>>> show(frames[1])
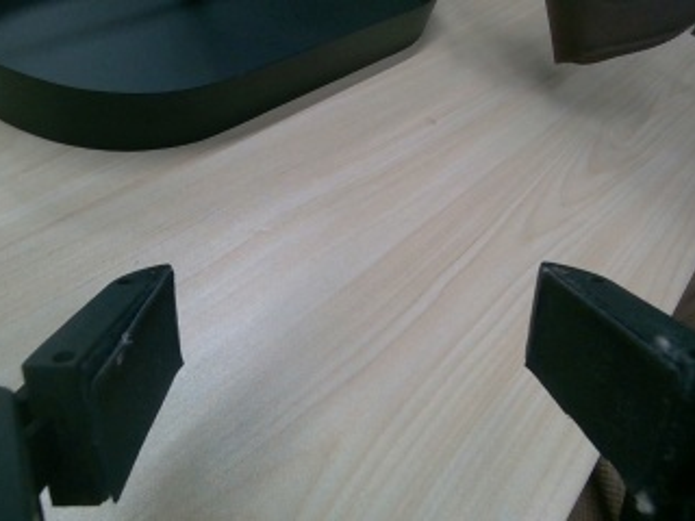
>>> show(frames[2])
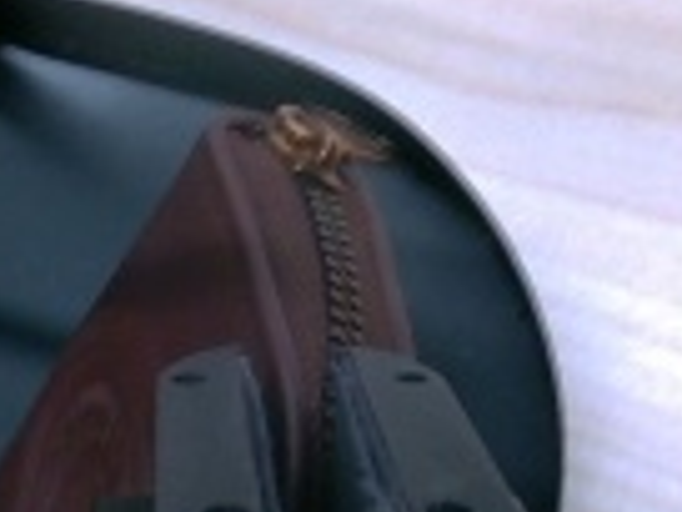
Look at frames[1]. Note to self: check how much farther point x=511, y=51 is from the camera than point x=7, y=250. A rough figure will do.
19cm
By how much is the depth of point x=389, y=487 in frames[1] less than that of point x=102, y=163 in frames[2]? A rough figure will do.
7cm
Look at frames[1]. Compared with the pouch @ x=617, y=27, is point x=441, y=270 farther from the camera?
No
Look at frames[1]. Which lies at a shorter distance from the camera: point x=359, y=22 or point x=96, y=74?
Point x=96, y=74
